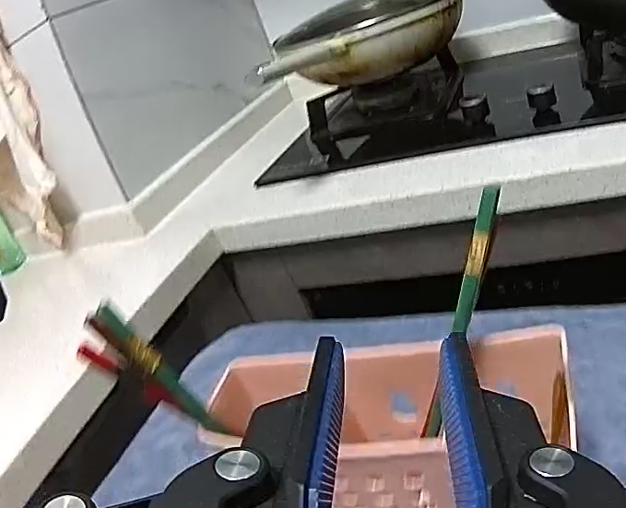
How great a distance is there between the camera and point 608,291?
2.080 ft

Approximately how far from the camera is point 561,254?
0.625m

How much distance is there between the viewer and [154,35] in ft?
2.982

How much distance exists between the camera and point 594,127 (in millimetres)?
615

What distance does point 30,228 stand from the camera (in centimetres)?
97.3

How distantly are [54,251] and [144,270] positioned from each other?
1.119 ft

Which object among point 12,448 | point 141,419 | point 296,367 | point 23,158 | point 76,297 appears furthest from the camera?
point 23,158

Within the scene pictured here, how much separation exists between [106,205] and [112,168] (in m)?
0.069

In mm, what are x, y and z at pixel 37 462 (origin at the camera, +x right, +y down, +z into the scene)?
(-277, 206, 492)

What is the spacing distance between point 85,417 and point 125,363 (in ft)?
1.142

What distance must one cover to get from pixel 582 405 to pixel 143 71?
809mm

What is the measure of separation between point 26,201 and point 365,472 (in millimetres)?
819

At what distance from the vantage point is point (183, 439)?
509 mm

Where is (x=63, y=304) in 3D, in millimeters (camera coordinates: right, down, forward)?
(-350, 74, 744)

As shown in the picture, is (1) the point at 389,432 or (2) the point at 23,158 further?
(2) the point at 23,158

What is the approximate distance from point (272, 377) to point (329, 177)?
49.3 centimetres

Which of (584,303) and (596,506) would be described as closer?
(596,506)

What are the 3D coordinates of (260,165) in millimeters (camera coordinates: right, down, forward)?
(-88, -145, 940)

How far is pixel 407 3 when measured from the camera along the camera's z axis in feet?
2.518

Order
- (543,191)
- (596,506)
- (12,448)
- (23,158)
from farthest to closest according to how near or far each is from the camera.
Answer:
(23,158)
(543,191)
(12,448)
(596,506)

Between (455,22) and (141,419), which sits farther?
(455,22)

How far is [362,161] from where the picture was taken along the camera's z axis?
0.772m

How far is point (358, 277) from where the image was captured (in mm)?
750
